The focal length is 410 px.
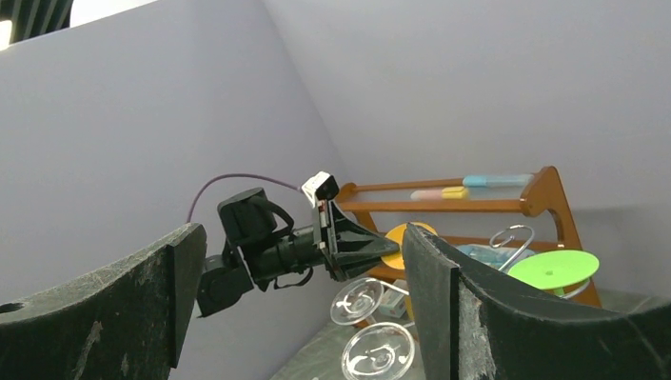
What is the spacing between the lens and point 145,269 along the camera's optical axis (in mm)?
97

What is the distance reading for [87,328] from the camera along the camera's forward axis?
0.072 m

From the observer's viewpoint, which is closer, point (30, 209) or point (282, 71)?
point (30, 209)

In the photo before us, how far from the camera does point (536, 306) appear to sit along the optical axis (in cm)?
7.3

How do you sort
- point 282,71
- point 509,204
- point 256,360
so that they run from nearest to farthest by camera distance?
point 509,204 → point 256,360 → point 282,71

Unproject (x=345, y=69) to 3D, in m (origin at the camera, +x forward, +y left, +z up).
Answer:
(0.964, -0.024, 0.284)

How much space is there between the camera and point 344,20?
2.918ft

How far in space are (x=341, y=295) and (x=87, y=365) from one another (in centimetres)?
44.3

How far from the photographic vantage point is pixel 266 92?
103.0 cm

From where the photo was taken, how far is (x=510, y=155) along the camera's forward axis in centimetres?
78.4

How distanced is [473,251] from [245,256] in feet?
1.420

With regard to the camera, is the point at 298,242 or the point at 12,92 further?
the point at 12,92

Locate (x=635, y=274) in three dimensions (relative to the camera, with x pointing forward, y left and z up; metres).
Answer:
(0.735, -0.521, -0.147)

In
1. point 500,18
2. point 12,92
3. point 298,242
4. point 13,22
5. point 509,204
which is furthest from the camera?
point 13,22

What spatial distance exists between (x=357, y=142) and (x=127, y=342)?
100.4cm

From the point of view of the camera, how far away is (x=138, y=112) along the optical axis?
33.29 inches

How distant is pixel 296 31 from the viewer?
101.0 cm

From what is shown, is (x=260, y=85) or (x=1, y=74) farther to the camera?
(x=260, y=85)

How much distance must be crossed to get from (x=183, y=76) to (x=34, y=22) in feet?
11.170

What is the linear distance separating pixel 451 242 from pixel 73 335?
826mm

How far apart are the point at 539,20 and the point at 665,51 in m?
0.166

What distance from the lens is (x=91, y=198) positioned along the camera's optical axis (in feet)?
2.574

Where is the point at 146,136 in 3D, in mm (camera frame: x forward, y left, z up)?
(851, 400, 113)
